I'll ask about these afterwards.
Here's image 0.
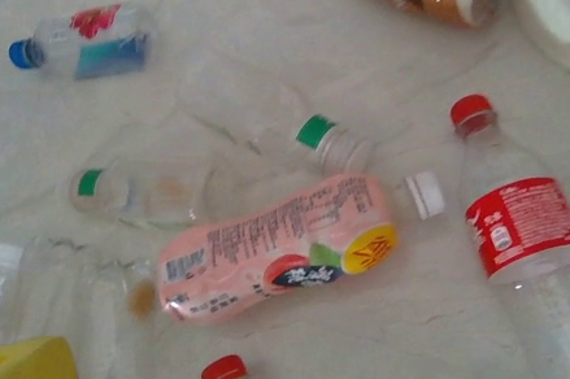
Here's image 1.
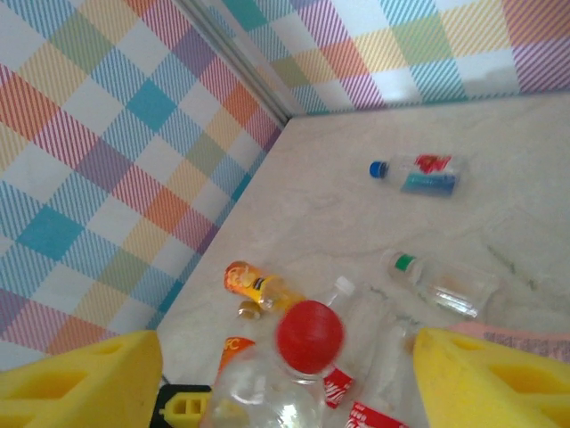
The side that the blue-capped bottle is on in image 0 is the left.
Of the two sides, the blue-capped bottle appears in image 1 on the right.
